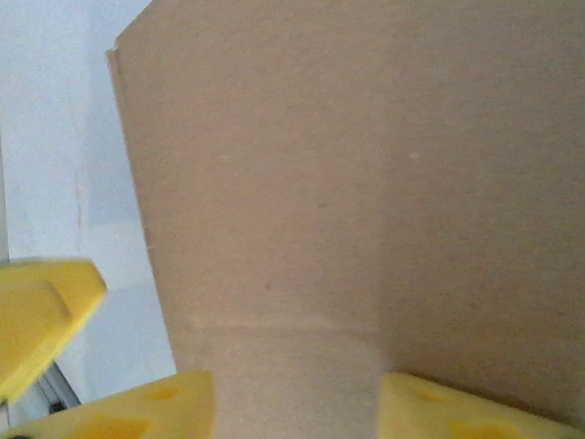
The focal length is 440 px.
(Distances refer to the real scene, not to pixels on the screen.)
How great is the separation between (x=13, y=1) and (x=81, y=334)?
288 millimetres

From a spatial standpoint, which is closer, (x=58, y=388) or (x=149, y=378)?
(x=149, y=378)

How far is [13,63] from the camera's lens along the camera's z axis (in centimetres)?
38.9

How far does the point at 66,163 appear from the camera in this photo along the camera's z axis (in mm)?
340

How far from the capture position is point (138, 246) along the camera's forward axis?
276mm

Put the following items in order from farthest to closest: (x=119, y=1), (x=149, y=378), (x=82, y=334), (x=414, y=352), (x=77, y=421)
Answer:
(x=82, y=334), (x=149, y=378), (x=119, y=1), (x=414, y=352), (x=77, y=421)

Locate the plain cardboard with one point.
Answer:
(382, 169)

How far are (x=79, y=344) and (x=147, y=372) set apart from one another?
0.435 ft

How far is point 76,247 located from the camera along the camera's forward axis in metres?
0.353

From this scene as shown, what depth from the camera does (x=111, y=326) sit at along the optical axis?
330 millimetres

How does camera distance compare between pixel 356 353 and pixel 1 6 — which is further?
pixel 1 6

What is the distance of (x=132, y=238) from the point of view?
0.281 metres

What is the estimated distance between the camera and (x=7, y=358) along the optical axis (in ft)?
0.370

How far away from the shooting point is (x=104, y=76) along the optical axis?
274mm

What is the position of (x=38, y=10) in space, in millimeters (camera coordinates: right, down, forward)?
(-193, -159, 332)

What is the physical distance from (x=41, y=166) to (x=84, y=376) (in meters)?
0.194

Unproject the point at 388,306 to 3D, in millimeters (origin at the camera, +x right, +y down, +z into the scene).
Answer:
(21, 19, 93)

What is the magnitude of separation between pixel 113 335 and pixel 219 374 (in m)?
0.222
